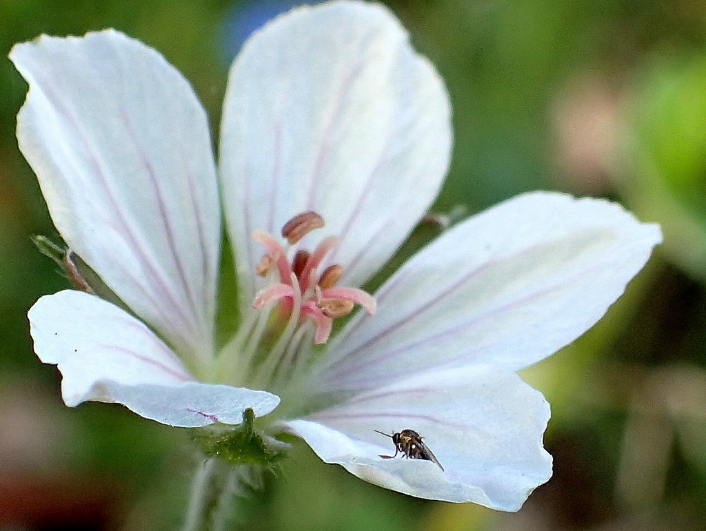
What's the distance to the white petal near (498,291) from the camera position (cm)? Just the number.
6.5
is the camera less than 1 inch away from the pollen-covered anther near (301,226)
No.
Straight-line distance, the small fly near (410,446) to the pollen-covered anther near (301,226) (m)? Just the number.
0.012
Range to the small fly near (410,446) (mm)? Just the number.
56
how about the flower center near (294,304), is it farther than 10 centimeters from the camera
No.
